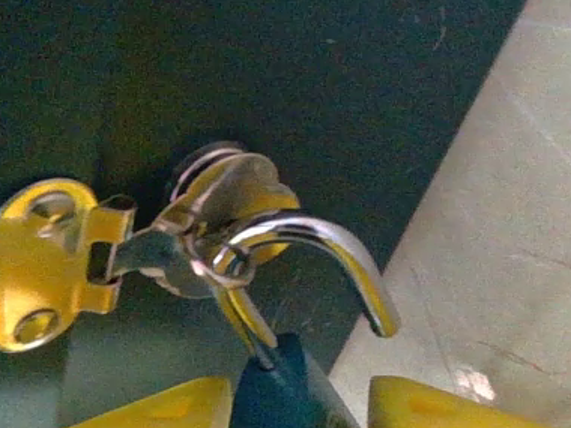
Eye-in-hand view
Someone named the side of the padlock that the brass hasp is on and got it right. Which side did they name, left or right?
a: right
b: left
b: left
After turning the image 90 degrees counterclockwise, is the brass hasp above or below the padlock?
a: below
b: above
a: below
